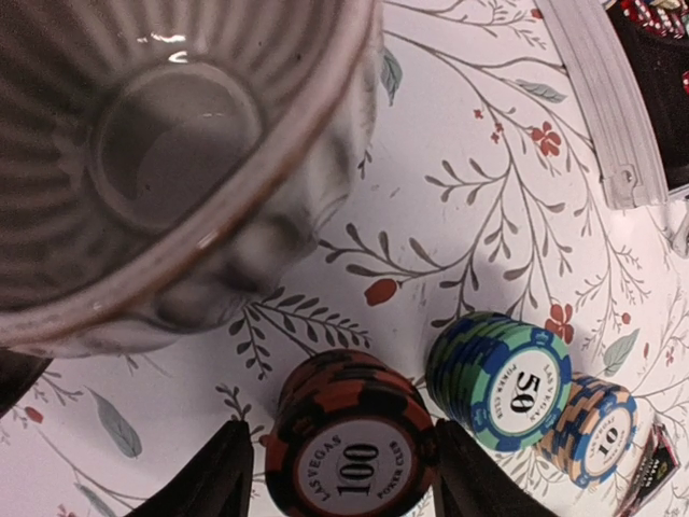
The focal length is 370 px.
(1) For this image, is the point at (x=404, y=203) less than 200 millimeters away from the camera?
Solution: yes
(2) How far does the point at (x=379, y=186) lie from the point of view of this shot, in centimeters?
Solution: 11.5 centimeters
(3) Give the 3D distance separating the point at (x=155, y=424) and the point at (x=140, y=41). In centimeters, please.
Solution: 12.1 centimeters
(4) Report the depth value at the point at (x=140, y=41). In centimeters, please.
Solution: 8.9 centimeters
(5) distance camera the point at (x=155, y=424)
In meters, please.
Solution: 0.099 meters
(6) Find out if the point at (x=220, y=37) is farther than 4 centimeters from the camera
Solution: yes
